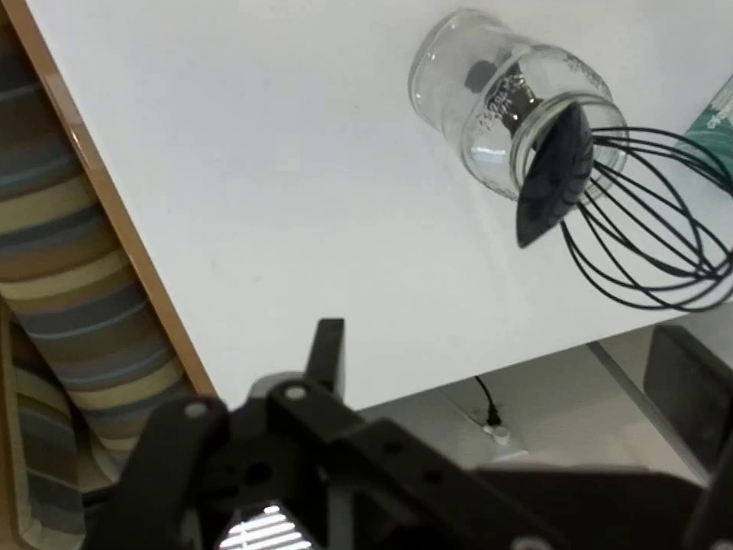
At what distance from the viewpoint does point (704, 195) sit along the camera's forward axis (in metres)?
0.54

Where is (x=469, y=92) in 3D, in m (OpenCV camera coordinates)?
(0.061, -0.108, 0.327)

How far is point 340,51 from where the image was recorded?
1.315ft

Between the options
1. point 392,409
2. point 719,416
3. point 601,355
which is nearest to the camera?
point 719,416

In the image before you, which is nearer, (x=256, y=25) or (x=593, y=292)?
(x=256, y=25)

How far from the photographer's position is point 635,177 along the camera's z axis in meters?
0.51

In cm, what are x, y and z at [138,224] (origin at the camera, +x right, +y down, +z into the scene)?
(-17.5, -3.9, 44.3)

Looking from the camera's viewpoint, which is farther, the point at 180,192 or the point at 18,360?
the point at 18,360

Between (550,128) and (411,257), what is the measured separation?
0.26 meters

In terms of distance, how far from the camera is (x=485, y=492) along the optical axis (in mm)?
77

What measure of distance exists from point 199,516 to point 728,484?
8.3cm

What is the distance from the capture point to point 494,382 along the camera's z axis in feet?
3.78

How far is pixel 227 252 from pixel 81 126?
13.7 centimetres

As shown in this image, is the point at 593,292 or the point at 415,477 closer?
the point at 415,477

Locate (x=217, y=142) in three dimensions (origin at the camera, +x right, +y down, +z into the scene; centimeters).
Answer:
(-10.9, -9.8, 42.0)

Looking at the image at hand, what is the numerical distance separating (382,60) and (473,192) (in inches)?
5.51

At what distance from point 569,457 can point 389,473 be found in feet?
3.29

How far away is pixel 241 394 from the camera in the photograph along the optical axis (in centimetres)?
56.1

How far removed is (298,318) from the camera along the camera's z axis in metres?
0.52

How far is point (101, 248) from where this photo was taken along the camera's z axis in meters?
0.51

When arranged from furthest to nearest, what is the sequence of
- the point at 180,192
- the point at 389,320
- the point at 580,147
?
the point at 389,320 > the point at 180,192 > the point at 580,147

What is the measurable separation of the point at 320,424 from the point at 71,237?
465 millimetres

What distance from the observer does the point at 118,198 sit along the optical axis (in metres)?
0.44
